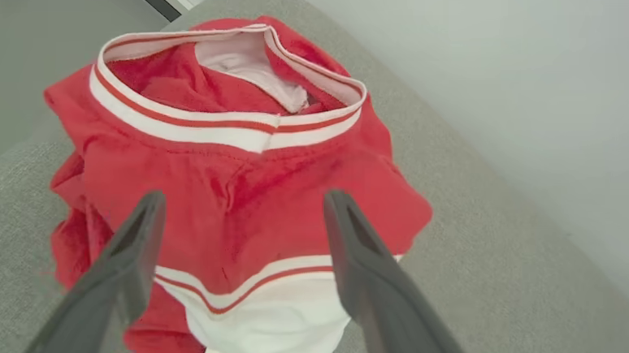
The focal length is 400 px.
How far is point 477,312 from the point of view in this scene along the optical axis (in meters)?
0.345

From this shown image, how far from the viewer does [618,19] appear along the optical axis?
1.463 feet

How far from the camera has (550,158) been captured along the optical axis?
1.911 feet

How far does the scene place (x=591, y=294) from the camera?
18.09 inches

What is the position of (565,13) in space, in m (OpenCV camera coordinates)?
(0.260, -0.171, 0.455)

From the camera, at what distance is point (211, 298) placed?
0.534 ft

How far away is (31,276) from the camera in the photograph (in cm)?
19.6

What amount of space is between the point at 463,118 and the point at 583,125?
134 mm

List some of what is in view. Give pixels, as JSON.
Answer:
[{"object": "garment", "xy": [232, 207]}]

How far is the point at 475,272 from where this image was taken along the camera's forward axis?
0.366 meters

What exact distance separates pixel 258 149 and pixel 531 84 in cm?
45.2

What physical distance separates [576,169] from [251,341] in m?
0.559

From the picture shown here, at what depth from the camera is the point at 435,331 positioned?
7.0cm

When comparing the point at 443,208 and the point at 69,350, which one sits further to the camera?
the point at 443,208

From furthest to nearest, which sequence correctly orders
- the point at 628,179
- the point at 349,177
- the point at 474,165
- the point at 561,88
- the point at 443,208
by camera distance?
the point at 628,179 → the point at 561,88 → the point at 474,165 → the point at 443,208 → the point at 349,177

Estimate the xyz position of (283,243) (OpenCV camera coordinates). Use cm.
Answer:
(-1.4, 3.1, 17.7)

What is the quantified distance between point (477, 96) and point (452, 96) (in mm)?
30
